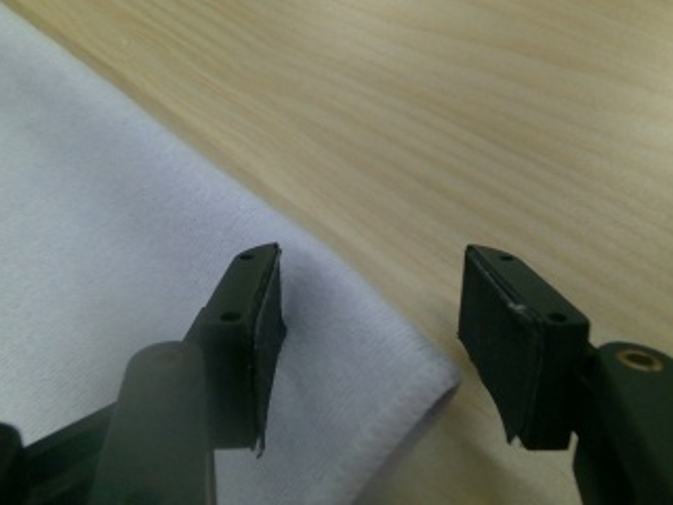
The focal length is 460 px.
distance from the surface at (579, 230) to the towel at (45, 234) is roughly 15.5 cm
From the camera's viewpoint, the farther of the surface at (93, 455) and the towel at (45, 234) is the towel at (45, 234).
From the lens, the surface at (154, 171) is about 13.7 cm away.
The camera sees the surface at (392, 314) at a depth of 9.8 cm.
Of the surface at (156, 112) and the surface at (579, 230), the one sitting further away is the surface at (156, 112).
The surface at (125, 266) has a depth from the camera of 12.2 cm.
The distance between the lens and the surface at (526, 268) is 8.6 cm.
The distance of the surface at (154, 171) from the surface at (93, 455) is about 9.6 cm.
